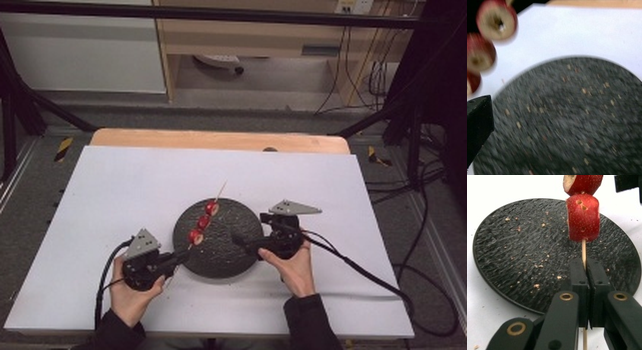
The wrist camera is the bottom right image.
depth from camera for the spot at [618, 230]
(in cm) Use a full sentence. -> From where the picture was taken, the spot at [618, 230] is about 24.3 cm away.
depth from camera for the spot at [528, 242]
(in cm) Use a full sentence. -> From where the picture was taken, the spot at [528, 242] is about 20.9 cm away.
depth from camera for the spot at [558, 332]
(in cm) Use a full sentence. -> From where the picture was taken, the spot at [558, 332] is about 5.2 cm away.
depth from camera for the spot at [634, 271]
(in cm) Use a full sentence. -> From where the picture was taken, the spot at [634, 271] is about 19.0 cm away.
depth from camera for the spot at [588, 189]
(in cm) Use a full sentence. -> From where the picture was taken, the spot at [588, 189] is about 9.7 cm away.
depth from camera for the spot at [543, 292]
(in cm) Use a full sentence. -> From where the picture was taken, the spot at [543, 292] is about 15.9 cm away.
